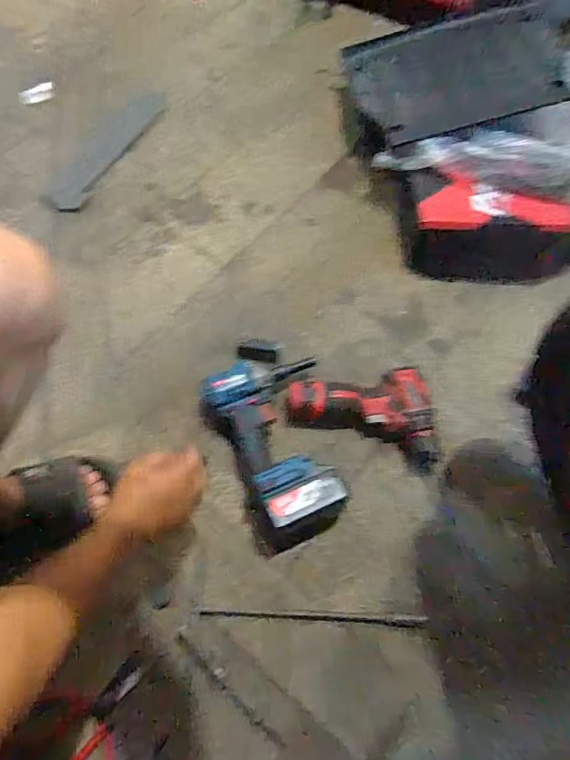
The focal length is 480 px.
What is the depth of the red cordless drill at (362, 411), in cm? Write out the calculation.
Opposite edges: (286, 389), (439, 441)
True size ~ 23.1 cm
Apparent size = sqrt((439 - 286)**2 + (441 - 389)**2) = 162 px
Distance from the camera = focal length * true size / apparent size = 480 * 23.1 / 162 = 68.4 cm
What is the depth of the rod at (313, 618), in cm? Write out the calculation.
Opposite edges: (198, 614), (426, 622)
True size ~ 28.0 cm
Apparent size = sqrt((426 - 198)**2 + (622 - 614)**2) = 228 px
Distance from the camera = focal length * true size / apparent size = 480 * 28.0 / 228 = 58.9 cm
